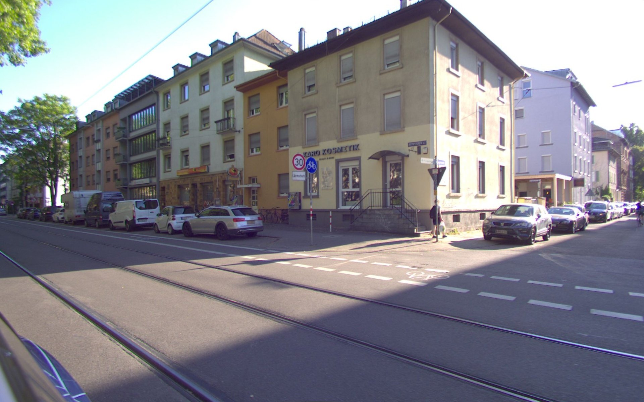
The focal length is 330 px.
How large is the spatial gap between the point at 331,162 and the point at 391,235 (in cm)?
618

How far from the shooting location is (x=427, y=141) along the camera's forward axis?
49.1ft

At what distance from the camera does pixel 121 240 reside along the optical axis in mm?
15088

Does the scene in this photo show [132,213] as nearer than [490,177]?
No

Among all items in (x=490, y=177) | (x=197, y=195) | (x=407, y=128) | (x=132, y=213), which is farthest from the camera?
(x=197, y=195)

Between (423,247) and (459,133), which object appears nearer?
(423,247)

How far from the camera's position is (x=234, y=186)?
25885 millimetres

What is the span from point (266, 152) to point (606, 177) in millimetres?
61678

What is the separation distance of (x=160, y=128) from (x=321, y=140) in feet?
75.6

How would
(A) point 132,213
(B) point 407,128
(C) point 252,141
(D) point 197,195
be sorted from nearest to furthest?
(B) point 407,128 < (A) point 132,213 < (C) point 252,141 < (D) point 197,195

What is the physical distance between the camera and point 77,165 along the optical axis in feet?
175

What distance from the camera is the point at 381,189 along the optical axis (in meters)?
16.5

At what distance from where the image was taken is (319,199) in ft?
62.7

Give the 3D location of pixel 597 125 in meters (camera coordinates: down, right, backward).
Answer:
(-15.84, 61.60, -73.44)

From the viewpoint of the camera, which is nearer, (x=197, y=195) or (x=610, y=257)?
(x=610, y=257)

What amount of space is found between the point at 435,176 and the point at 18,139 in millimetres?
60262

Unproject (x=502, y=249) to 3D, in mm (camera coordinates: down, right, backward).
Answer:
(1573, 6006, -10855)

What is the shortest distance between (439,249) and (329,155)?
9.15 meters

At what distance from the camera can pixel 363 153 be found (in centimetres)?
1715

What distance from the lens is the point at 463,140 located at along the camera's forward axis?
1721cm

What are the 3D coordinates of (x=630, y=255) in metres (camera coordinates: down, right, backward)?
(1.46, 8.53, -9.12)

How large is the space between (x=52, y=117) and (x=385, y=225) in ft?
199

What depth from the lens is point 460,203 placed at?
661 inches
